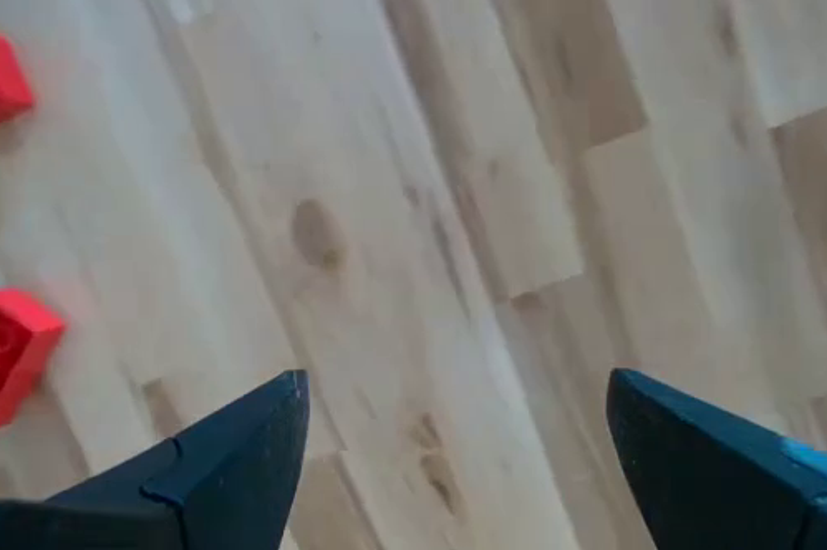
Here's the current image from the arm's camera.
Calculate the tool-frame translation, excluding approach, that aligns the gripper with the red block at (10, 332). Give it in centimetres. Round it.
20 to the left, 4 down
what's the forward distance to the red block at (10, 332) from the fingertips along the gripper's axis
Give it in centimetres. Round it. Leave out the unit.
13
